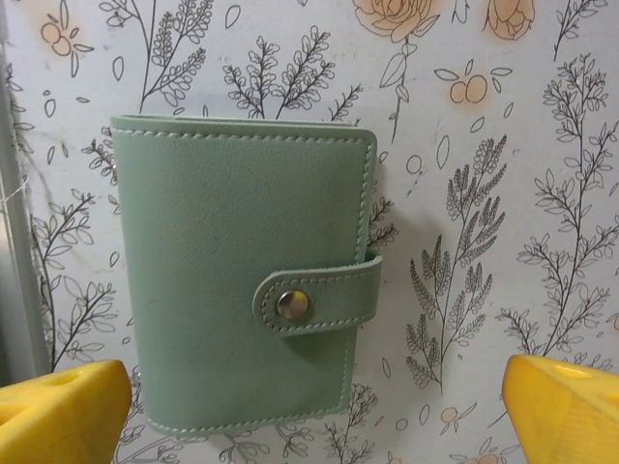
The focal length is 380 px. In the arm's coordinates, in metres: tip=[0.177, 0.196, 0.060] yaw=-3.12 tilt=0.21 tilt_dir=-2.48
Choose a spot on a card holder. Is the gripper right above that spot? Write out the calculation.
Card holder: pixel (254, 275)
Spot straight below the gripper: (301, 320)
Offset right in the image ≈ -0.014 m
Offset up in the image ≈ 0.016 m
Image right, in the arm's axes = (cos(yaw), sin(yaw)) = (cos(-3.12), sin(-3.12)) = (-1.000, -0.022)
Image up, in the arm's axes = (-sin(yaw), cos(yaw)) = (0.022, -1.000)
Move = offset right × image right + offset up × image up = -0.014 × (-1.000, -0.022) + 0.016 × (0.022, -1.000) = (0.014, -0.016) m
Goal = tip + move = (0.177, 0.196) + (0.014, -0.016) = (0.191, 0.180) m
Length of the move = √(0.014² + (-0.016)²) = 0.021 m
Lined up (within 0.02 m)? 0.021 ≥ 0.02, so no
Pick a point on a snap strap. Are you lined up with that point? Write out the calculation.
Snap strap: pixel (300, 302)
Spot straight below the gripper: (301, 320)
Offset right in the image ≈ -0.001 m
Offset up in the image ≈ 0.007 m
Image right, in the arm's axes = (cos(yaw), sin(yaw)) = (cos(-3.12), sin(-3.12)) = (-1.000, -0.022)
Image up, in the arm's axes = (-sin(yaw), cos(yaw)) = (0.022, -1.000)
Move = offset right × image right + offset up × image up = -0.001 × (-1.000, -0.022) + 0.007 × (0.022, -1.000) = (0.001, -0.007) m
Goal = tip + move = (0.177, 0.196) + (0.001, -0.007) = (0.178, 0.189) m
Length of the move = √(0.001² + (-0.007)²) = 0.007 m
Lined up (within 0.02 m)? 0.007 < 0.02, so yes
